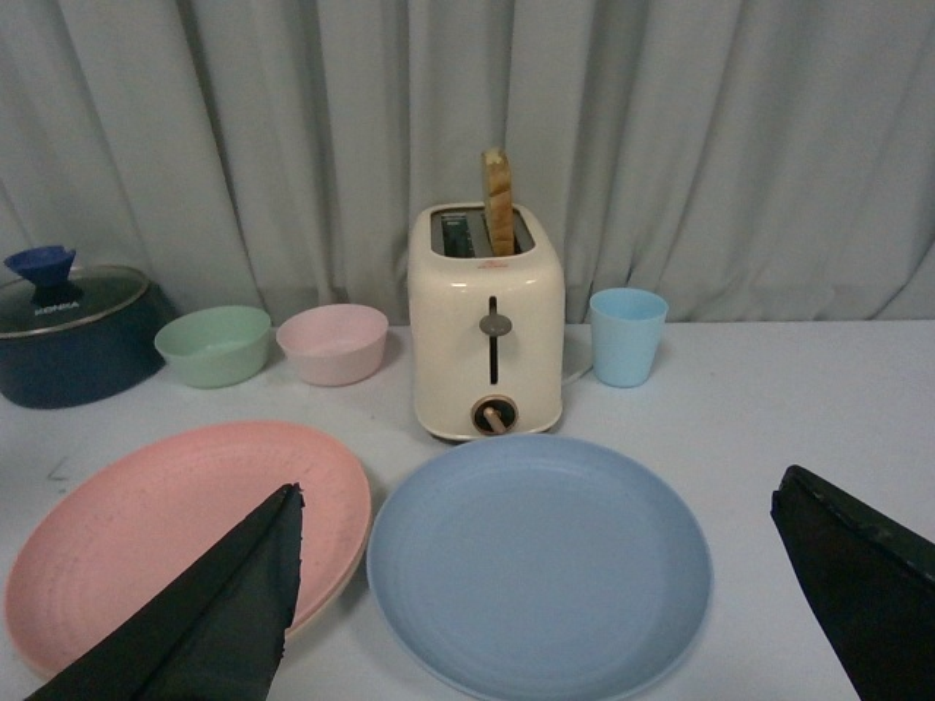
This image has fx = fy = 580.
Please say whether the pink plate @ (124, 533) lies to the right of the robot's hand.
no

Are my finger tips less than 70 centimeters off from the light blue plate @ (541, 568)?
yes

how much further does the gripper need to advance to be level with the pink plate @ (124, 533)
22.7 centimeters

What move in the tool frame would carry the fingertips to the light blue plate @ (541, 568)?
right: 4.2 centimeters; down: 25.5 centimeters; forward: 19.6 centimeters

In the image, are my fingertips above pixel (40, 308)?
no

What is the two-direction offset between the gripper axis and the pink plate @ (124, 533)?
left: 26.2 centimeters; down: 25.7 centimeters

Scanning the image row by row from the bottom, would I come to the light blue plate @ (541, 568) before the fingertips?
yes

